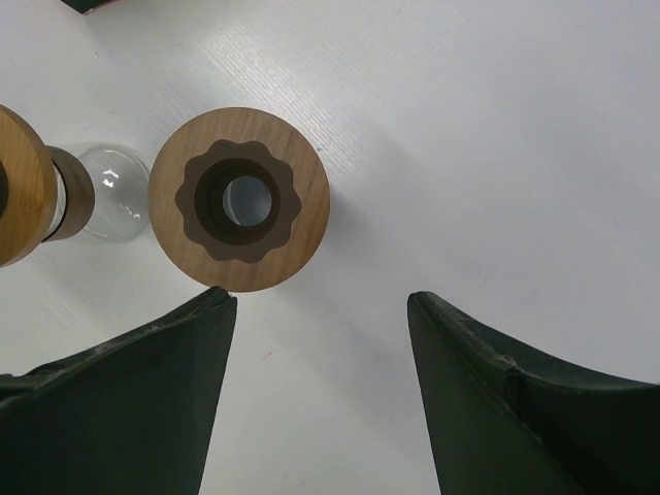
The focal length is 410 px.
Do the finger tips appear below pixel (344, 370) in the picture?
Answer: no
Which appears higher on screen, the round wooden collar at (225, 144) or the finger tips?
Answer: the round wooden collar at (225, 144)
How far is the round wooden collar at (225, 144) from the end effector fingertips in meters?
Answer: 0.109m
